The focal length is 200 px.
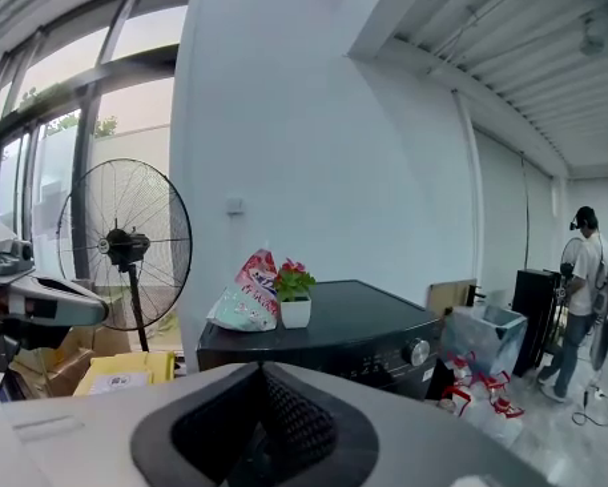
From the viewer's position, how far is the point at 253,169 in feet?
3.457

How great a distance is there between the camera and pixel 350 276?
120.9cm

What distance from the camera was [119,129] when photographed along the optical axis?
108.1 cm

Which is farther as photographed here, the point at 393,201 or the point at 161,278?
the point at 393,201

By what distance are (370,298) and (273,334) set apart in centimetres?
36.5

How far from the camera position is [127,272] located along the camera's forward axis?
2.309 feet

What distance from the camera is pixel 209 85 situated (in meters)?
0.966

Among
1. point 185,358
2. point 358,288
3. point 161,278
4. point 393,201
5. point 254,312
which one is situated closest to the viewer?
point 254,312

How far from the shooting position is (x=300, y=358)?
347 millimetres

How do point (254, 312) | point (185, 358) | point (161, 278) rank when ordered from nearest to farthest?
point (254, 312)
point (161, 278)
point (185, 358)

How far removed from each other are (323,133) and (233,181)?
1.969 ft

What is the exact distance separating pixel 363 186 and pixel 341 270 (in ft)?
1.704

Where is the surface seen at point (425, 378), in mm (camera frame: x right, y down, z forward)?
(341, 345, 444)

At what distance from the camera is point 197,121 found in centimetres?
96.3

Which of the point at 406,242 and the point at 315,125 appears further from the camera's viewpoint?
the point at 406,242

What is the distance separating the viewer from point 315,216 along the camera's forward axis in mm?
1145

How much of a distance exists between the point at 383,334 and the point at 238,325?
30.5cm

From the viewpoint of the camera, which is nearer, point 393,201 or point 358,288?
point 358,288

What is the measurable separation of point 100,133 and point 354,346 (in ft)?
7.084

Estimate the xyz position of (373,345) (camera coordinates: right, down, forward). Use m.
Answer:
(0.150, 0.206, 0.385)

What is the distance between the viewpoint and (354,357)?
373mm

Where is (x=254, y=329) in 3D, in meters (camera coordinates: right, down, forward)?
(-0.101, 0.184, 0.394)

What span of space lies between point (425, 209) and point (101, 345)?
2210mm
